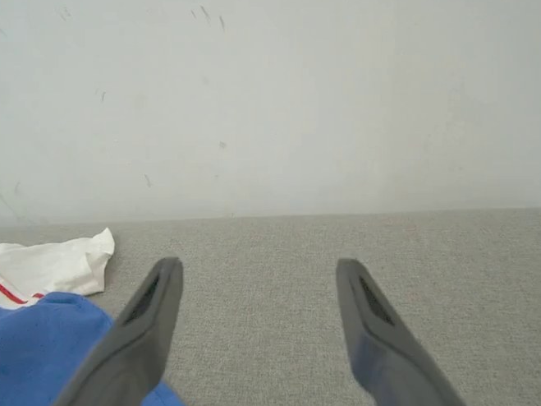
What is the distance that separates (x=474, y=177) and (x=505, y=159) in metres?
0.04

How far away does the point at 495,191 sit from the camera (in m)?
0.55

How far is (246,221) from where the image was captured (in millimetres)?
451

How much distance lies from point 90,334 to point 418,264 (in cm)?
26.1

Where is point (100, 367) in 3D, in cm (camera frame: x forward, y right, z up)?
(7.2, -3.1, -3.0)

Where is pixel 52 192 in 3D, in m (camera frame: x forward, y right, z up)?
(0.636, -0.348, 0.016)

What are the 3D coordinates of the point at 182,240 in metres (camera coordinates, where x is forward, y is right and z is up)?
(0.419, -0.092, -0.039)

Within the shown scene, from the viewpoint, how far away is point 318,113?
1.717 feet

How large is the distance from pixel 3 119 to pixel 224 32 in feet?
1.16

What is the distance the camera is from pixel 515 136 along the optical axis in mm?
512

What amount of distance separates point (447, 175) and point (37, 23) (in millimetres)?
562

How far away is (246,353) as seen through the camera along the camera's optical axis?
0.27m

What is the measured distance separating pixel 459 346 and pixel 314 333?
3.71 inches

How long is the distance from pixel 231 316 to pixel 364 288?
21.6cm

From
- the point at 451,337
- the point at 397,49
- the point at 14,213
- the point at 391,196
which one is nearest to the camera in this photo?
the point at 451,337

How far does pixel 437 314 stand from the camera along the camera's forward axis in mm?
289

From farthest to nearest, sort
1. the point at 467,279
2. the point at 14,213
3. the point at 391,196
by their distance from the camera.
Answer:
the point at 14,213
the point at 391,196
the point at 467,279

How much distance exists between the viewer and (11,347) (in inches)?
9.57

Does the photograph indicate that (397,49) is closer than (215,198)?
Yes

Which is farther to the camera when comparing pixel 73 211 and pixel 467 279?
pixel 73 211

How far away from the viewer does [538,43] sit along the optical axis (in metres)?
0.46

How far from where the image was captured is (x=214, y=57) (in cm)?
50.2

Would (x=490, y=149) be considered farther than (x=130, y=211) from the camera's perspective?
No
